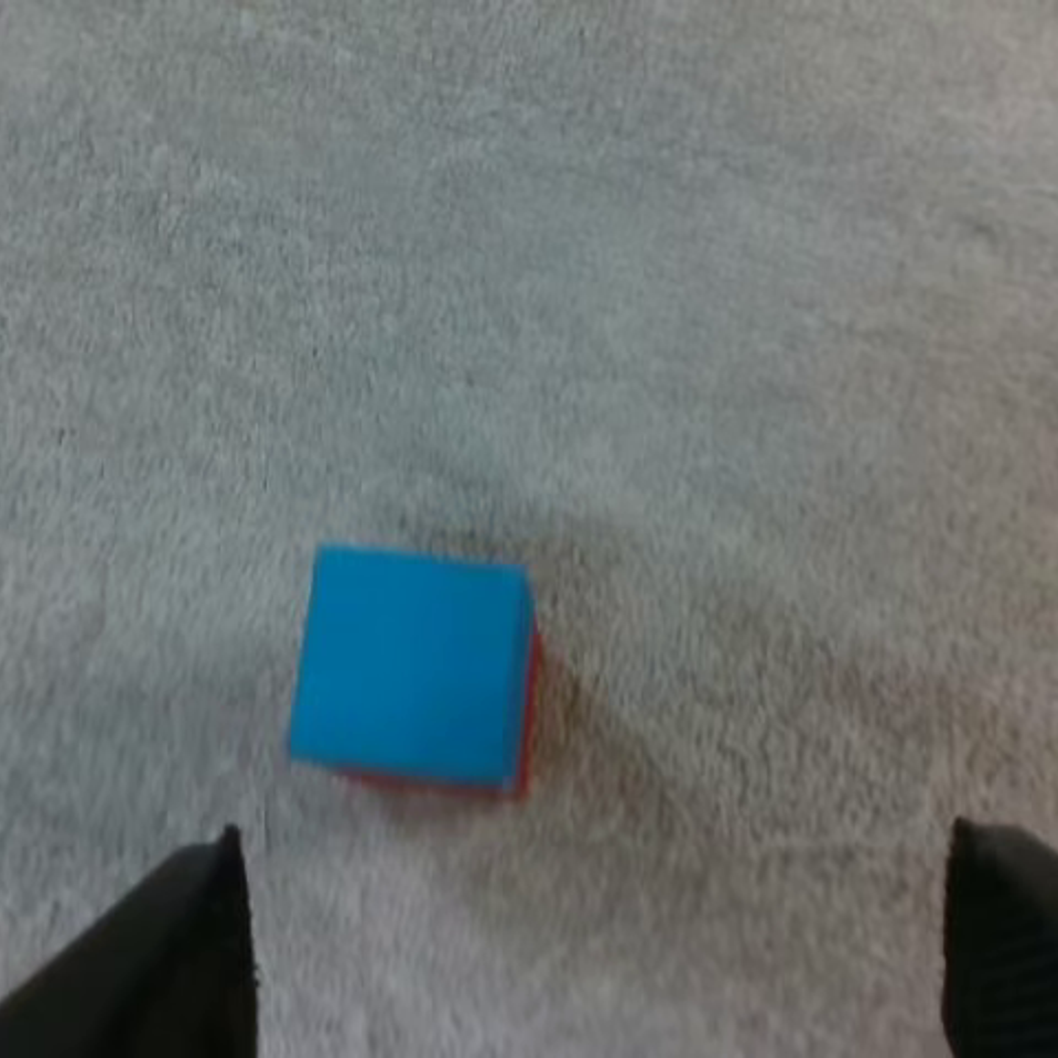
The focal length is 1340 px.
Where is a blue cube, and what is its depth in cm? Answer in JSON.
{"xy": [413, 666], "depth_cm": 24.7}
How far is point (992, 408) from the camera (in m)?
0.34
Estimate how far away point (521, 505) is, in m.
0.33
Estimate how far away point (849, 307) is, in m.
0.34
